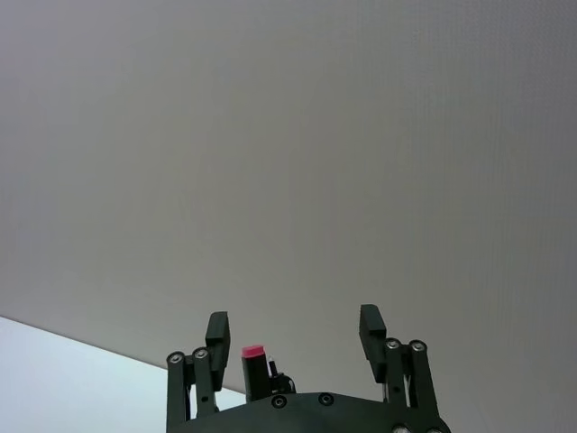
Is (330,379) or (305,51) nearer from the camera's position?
(305,51)

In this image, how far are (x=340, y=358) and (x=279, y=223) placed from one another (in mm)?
133

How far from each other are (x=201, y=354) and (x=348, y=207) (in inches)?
6.28

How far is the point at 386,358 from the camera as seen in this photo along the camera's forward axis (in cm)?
13.7

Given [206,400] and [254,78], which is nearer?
[206,400]

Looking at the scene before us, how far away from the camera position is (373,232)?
10.33 inches

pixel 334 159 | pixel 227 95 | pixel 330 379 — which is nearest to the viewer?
pixel 334 159

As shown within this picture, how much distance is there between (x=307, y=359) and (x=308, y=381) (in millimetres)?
26

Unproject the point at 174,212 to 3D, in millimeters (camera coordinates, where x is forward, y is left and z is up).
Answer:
(356, 111, 4)

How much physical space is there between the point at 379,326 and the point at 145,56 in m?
0.298

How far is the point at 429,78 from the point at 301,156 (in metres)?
0.102

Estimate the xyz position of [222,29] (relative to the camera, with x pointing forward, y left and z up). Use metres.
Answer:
(0.269, 0.048, 0.143)

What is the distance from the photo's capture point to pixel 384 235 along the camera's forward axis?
0.260m

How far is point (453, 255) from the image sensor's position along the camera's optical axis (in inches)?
9.47

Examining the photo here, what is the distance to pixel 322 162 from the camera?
0.265m

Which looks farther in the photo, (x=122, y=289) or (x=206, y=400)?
(x=122, y=289)

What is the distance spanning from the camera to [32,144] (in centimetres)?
43.7

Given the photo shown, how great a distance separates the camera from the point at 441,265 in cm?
24.6

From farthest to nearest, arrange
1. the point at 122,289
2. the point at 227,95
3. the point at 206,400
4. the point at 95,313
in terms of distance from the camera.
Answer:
the point at 95,313 > the point at 122,289 > the point at 227,95 > the point at 206,400

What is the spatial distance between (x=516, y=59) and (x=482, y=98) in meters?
0.024

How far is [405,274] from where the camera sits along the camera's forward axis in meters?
0.261

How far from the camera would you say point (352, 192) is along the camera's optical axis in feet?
0.855

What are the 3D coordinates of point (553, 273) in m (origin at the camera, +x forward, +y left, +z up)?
(0.215, -0.164, -0.035)
